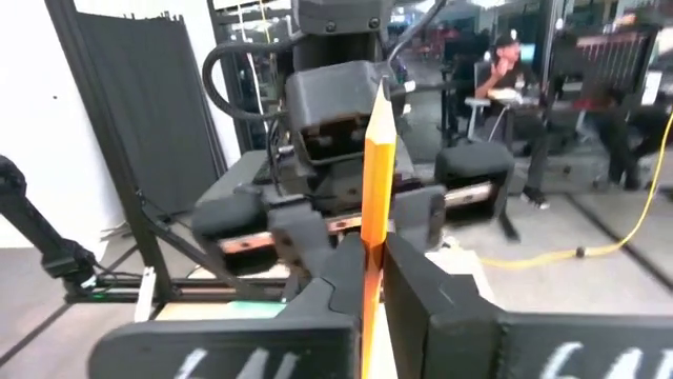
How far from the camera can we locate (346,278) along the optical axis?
2.87 inches

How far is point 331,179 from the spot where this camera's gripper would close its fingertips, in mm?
90

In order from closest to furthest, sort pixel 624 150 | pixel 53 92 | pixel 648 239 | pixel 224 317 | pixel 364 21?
pixel 364 21, pixel 224 317, pixel 648 239, pixel 53 92, pixel 624 150

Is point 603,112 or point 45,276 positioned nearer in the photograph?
point 603,112

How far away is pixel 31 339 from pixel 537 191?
392.3 centimetres

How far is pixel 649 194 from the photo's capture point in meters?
2.89

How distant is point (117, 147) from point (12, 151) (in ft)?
8.32

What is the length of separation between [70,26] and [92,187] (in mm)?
2928

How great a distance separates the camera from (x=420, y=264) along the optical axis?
0.08 metres

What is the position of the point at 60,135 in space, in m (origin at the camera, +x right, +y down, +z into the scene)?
(-2.265, -0.432, 2.690)

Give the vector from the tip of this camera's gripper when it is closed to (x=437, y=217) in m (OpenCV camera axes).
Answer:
(0.045, -0.002, 0.092)

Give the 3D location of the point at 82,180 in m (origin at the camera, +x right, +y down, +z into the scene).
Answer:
(-2.227, -0.076, 2.872)

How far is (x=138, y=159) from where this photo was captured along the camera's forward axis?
295.6 centimetres

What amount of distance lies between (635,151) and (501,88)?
1.39m

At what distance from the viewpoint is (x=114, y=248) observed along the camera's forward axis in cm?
285.0

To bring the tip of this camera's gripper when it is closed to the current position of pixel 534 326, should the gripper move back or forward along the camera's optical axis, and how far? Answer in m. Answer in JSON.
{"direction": "back", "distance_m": 0.074}

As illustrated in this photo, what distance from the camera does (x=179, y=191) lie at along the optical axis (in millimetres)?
3196

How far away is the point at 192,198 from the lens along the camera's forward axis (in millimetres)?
3300

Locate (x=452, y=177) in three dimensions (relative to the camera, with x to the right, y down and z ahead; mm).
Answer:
(70, -8, 218)

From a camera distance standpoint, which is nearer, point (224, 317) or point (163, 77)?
point (224, 317)

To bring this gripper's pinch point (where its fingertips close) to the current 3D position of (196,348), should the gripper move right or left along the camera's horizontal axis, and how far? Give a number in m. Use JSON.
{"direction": "left", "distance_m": 0.026}

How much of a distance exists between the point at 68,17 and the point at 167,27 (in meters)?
3.03

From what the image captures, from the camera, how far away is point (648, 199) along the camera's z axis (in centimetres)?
280.1

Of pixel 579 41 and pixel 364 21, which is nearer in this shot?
pixel 364 21

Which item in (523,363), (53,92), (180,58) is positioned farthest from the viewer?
(180,58)

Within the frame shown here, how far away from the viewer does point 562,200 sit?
2.96 metres

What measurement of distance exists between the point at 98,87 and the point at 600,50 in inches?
92.30
